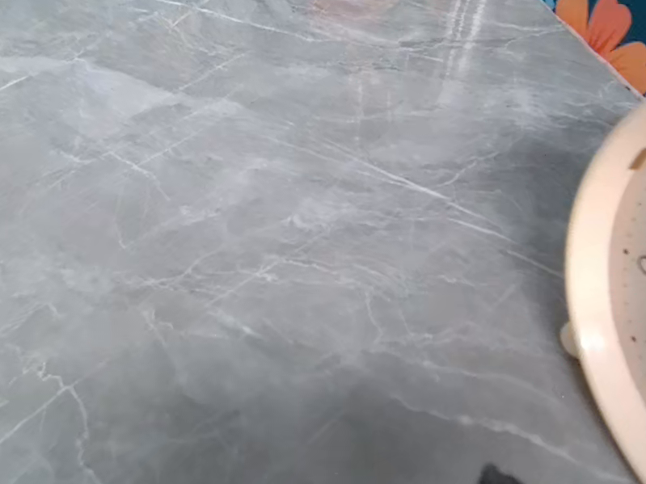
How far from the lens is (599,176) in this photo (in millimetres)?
201

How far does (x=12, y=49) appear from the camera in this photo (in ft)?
0.995

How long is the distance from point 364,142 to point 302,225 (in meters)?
0.062

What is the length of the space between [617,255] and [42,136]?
0.810 ft

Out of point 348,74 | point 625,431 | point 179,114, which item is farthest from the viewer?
point 348,74

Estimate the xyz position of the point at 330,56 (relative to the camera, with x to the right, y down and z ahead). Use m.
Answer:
(0.002, -0.103, 0.331)

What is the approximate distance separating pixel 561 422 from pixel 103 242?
0.179 m

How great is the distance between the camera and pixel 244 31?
0.338 metres

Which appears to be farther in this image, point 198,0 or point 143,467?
point 198,0

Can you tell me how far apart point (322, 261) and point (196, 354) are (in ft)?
0.215

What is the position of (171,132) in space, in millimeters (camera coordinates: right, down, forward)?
(-79, -54, 273)

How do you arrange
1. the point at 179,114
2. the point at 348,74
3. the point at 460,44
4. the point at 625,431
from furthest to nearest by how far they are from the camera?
the point at 460,44 > the point at 348,74 > the point at 179,114 > the point at 625,431

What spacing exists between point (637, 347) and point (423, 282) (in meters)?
0.068

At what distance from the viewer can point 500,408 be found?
211 millimetres

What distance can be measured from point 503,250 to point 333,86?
121 mm

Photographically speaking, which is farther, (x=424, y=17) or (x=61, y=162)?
(x=424, y=17)

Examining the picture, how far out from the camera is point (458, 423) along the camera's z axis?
0.205 metres

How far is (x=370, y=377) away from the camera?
8.22 inches

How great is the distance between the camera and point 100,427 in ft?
0.586

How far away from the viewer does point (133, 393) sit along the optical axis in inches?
7.40

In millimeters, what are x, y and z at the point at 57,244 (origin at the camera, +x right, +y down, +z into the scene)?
(-117, 1, 220)

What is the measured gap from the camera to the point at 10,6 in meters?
0.336

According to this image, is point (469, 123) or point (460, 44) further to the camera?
point (460, 44)
